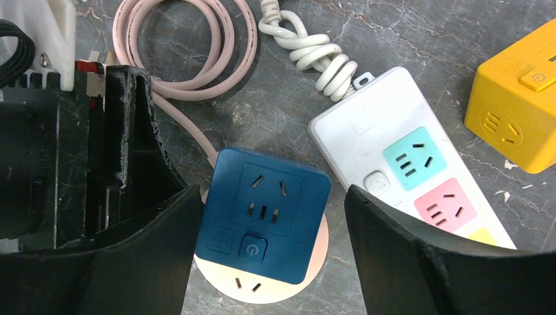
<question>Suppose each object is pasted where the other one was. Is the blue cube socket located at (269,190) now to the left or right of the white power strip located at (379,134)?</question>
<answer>Right.</answer>
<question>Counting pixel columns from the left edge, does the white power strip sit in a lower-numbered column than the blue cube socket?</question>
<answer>No.</answer>
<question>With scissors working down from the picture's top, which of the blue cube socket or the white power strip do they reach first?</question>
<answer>The white power strip.</answer>
